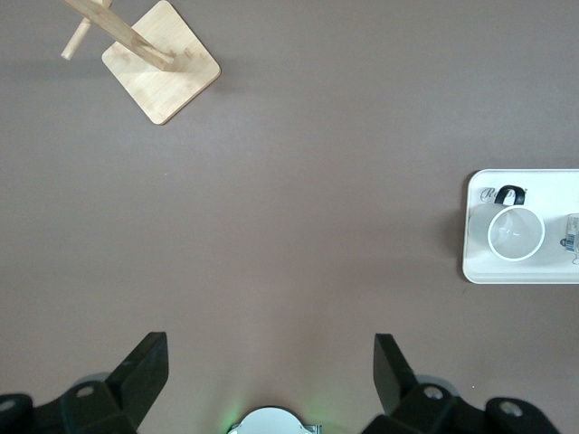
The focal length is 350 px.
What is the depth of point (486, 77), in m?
0.631
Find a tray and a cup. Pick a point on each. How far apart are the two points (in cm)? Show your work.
Tray: pixel (552, 189), depth ≈ 65.6 cm
Cup: pixel (509, 230), depth ≈ 66.8 cm
Offset across the image ≈ 10.6 cm
Depth offset = 66.8 − 65.6 = 1.2 cm
Total distance = √(offset across the image² + depth offset²) = √(10.6² + 1.2²) = 10.7 cm
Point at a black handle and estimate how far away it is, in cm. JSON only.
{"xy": [519, 193], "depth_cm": 63.8}
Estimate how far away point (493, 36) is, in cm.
62.0
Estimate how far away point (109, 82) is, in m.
0.647
